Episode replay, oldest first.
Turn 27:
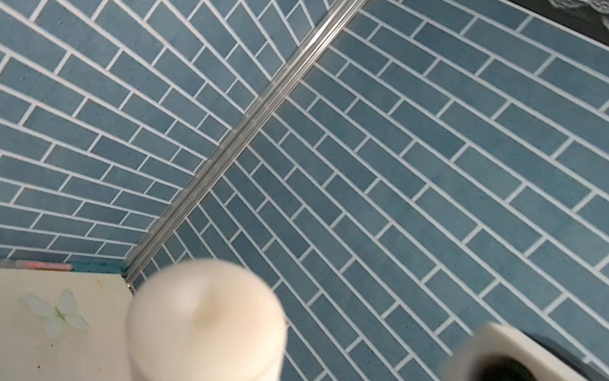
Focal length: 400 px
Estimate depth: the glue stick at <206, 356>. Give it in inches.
about 2.2 inches
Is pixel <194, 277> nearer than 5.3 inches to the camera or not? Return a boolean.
true
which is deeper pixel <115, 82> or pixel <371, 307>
pixel <371, 307>
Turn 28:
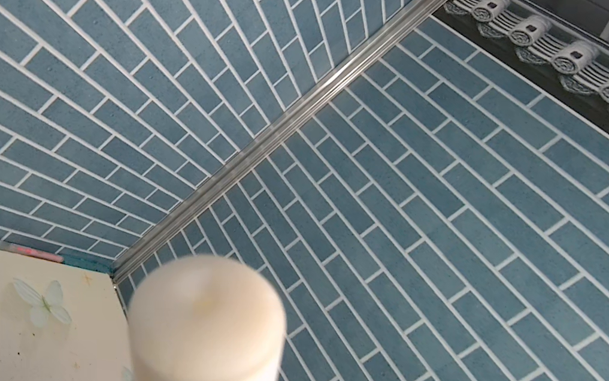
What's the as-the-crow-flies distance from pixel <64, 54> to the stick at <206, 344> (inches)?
about 20.2 inches
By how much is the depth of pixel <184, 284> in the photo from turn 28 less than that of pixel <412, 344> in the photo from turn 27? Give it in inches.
25.4 inches
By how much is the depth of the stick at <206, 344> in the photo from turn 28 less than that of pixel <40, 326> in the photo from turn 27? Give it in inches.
18.7 inches
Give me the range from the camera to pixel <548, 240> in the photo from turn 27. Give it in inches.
about 27.0 inches
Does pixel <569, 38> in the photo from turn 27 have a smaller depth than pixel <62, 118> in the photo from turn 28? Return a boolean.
false
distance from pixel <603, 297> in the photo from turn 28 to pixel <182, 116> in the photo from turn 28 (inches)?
about 25.7 inches
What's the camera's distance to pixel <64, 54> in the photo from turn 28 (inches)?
about 17.3 inches
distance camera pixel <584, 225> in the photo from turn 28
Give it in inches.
about 28.2 inches
